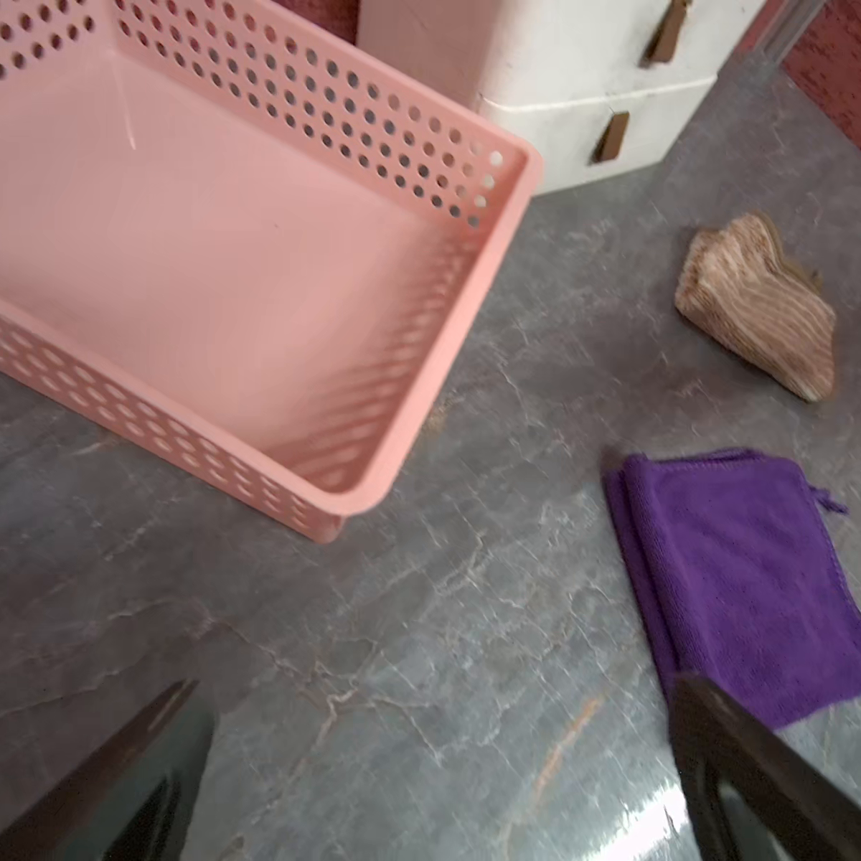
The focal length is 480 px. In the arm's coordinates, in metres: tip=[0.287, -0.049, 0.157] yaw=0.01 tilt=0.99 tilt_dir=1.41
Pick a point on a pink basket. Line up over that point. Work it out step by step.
Pink basket: pixel (151, 195)
Going straight down, the gripper lands at: (363, 706)
Gap right in the image: about -0.155 m
Gap up in the image: about 0.272 m
Image right, in the arm's axes = (cos(yaw), sin(yaw)) = (cos(0.01), sin(0.01)) = (1.000, 0.010)
Image up, in the arm's axes = (-sin(yaw), cos(yaw)) = (-0.010, 1.000)
Move = gap right * image right + gap up * image up = -0.155 * (1.000, 0.010) + 0.272 * (-0.010, 1.000) = (-0.158, 0.270) m
Goal = tip + move = (0.287, -0.049) + (-0.158, 0.270) = (0.129, 0.221) m
Distance to move = sqrt((-0.158)^2 + 0.270^2) = 0.313 m
Already lined up (within 0.02 m)? 0.313 >= 0.02, so no
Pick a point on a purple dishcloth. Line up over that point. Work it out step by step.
Purple dishcloth: pixel (739, 584)
Going straight down, the gripper lands at: (363, 706)
Gap right in the image: about 0.224 m
Gap up in the image: about 0.061 m
Image right, in the arm's axes = (cos(yaw), sin(yaw)) = (cos(0.01), sin(0.01)) = (1.000, 0.010)
Image up, in the arm's axes = (-sin(yaw), cos(yaw)) = (-0.010, 1.000)
Move = gap right * image right + gap up * image up = 0.224 * (1.000, 0.010) + 0.061 * (-0.010, 1.000) = (0.223, 0.063) m
Goal = tip + move = (0.287, -0.049) + (0.223, 0.063) = (0.510, 0.014) m
Distance to move = sqrt(0.223^2 + 0.063^2) = 0.232 m
Already lined up (within 0.02 m)? 0.232 >= 0.02, so no
